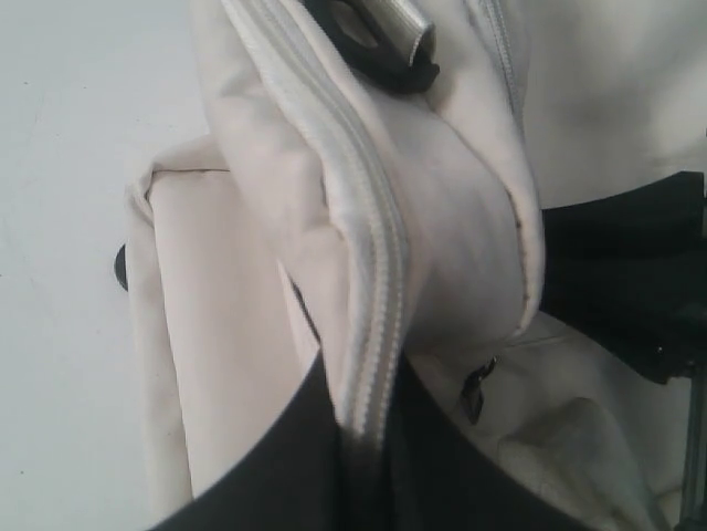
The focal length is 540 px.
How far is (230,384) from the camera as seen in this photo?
220 mm

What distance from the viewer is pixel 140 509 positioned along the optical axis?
0.206m

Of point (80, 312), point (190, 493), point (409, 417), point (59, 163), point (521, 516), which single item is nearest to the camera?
point (521, 516)

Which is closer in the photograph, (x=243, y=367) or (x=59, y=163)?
(x=243, y=367)

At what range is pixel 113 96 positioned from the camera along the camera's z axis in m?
0.308

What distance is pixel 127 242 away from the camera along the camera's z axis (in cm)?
25.2

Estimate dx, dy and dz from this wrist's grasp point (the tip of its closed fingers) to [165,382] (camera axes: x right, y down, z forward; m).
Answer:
(-0.078, 0.026, 0.104)

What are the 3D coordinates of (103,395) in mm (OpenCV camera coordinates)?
(-101, 63, 223)

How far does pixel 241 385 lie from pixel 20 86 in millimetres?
202

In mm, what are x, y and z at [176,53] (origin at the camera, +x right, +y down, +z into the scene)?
(-110, -118, 344)

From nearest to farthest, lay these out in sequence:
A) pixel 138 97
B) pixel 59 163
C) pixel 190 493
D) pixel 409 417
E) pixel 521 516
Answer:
pixel 521 516, pixel 409 417, pixel 190 493, pixel 59 163, pixel 138 97

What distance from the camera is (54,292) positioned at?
0.782 ft

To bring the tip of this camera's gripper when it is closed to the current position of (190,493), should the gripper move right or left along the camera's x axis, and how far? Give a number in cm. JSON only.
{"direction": "left", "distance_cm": 6.2}

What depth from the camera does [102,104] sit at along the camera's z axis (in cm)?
30.2

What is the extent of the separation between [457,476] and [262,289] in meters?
0.183

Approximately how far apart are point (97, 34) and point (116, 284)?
0.168m

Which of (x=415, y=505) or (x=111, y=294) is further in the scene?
(x=111, y=294)

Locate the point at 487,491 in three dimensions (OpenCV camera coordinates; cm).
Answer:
(1.7, 3.0, 6.7)

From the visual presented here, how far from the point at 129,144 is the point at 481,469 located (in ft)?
0.898

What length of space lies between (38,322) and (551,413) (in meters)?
0.224

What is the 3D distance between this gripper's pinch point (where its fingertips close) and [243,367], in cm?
11.6

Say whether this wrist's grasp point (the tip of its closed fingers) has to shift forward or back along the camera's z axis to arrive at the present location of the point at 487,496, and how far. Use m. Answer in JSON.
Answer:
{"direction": "back", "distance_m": 0.054}

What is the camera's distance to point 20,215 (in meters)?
0.252

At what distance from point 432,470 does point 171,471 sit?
0.169m

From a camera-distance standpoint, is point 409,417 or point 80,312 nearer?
point 409,417

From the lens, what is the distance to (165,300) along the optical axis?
0.781 feet

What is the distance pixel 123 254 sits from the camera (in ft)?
0.845
